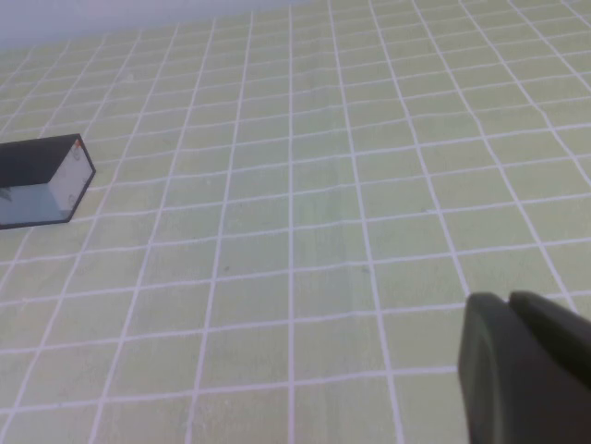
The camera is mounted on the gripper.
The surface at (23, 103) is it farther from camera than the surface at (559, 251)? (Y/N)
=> Y.
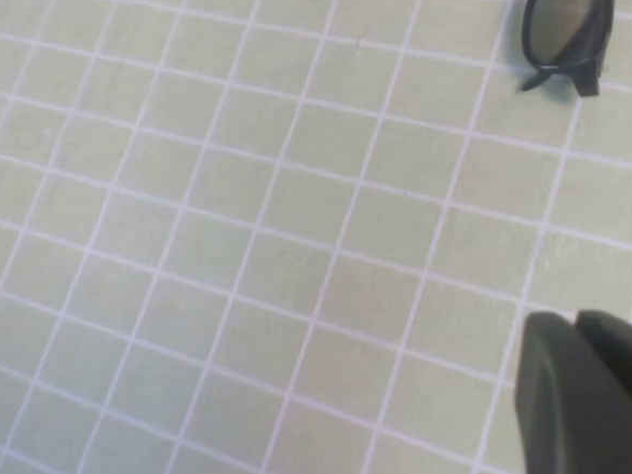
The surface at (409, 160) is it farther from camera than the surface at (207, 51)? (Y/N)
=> N.
